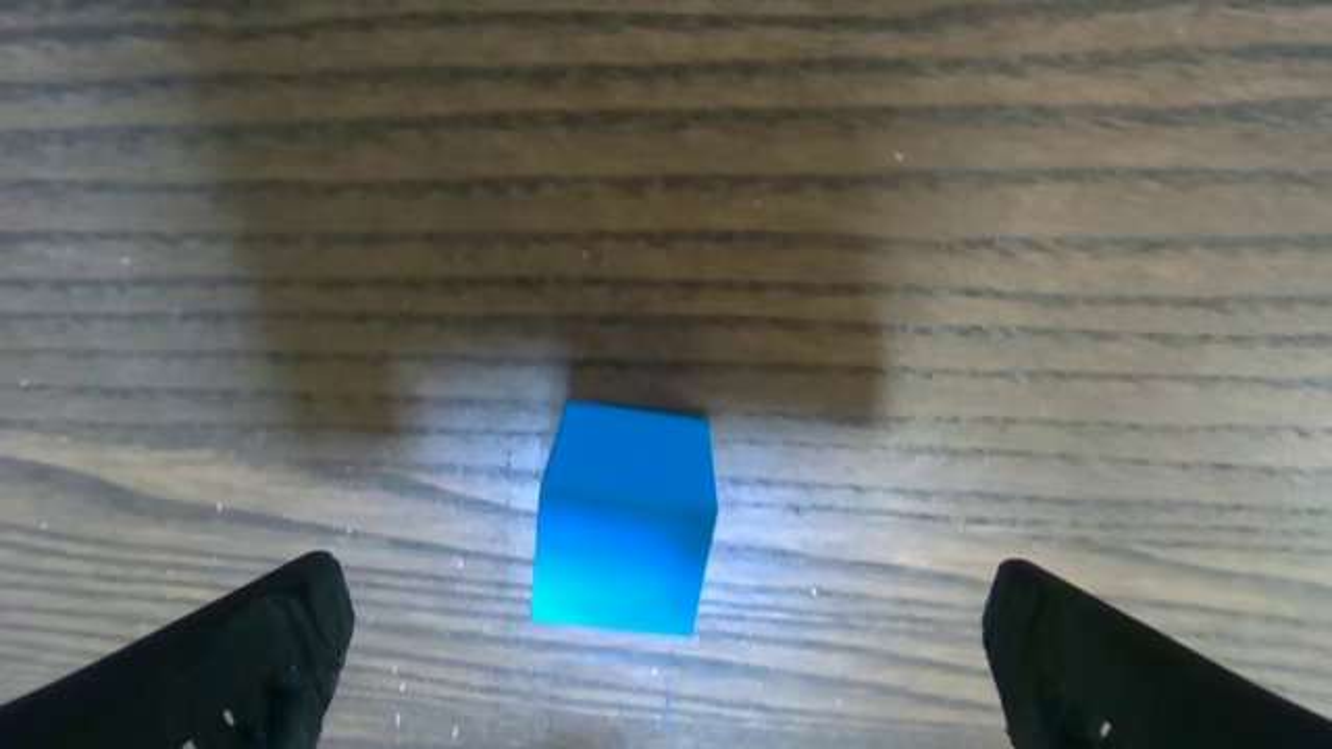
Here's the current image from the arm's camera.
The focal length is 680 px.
the blue cube longest dimension: 4 cm.
camera-to-blue cube distance: 10 cm.
